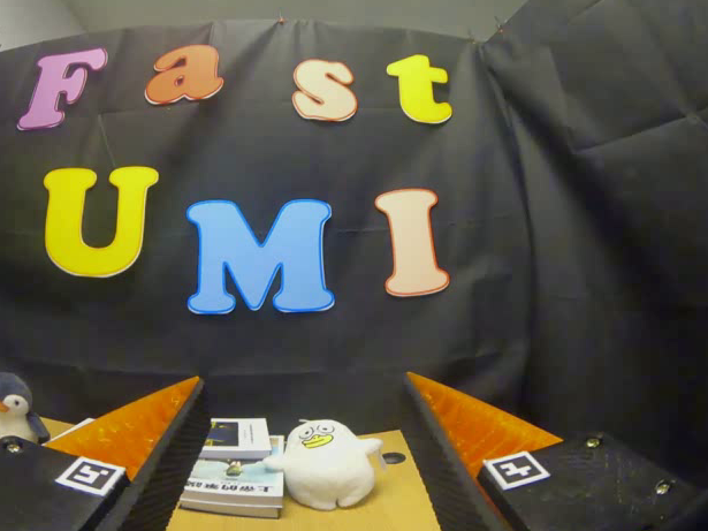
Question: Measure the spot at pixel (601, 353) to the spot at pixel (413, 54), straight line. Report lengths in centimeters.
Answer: 114.2 centimeters.

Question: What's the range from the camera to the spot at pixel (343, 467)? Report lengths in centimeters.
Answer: 50.5 centimeters.

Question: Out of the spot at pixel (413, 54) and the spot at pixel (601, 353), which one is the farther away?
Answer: The spot at pixel (413, 54).

